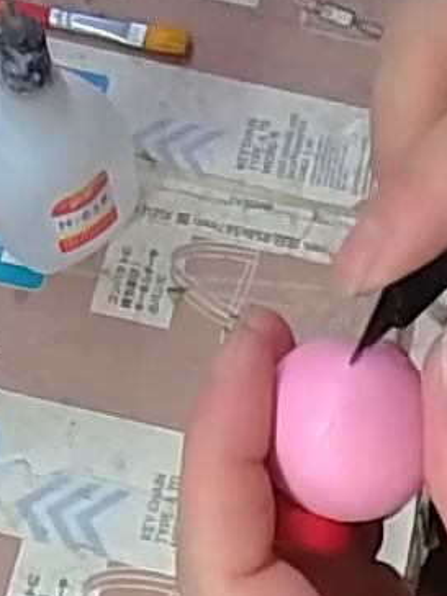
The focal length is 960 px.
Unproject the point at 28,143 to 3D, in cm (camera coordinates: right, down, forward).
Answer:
(-4.6, -3.7, 22.6)

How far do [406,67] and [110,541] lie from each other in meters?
0.153

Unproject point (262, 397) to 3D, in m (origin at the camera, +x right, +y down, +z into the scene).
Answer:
(0.006, 0.015, 0.146)

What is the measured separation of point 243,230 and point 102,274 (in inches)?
1.73

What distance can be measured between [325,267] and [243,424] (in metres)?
0.146

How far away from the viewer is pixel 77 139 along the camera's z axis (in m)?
0.232

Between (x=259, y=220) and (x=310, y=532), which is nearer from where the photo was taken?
(x=310, y=532)

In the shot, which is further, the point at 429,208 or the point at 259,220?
the point at 259,220

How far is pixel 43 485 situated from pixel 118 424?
26mm

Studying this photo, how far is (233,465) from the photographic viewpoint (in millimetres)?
140

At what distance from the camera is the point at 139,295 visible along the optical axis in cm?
27.9

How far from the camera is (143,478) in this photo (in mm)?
261

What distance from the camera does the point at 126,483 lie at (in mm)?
260

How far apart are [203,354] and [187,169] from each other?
6.0cm

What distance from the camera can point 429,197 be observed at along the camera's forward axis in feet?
0.469

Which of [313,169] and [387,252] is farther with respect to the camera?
[313,169]

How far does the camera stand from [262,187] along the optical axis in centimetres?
29.3

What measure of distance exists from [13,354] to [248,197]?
84 millimetres

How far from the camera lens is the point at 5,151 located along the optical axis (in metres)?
0.229

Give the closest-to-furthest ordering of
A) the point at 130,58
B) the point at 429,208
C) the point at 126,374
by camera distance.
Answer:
the point at 429,208, the point at 126,374, the point at 130,58

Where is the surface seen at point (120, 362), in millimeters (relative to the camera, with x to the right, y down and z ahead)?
(-29, 18, 272)

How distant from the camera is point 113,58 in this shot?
12.07 inches

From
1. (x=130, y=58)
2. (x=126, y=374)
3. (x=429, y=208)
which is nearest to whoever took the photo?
(x=429, y=208)
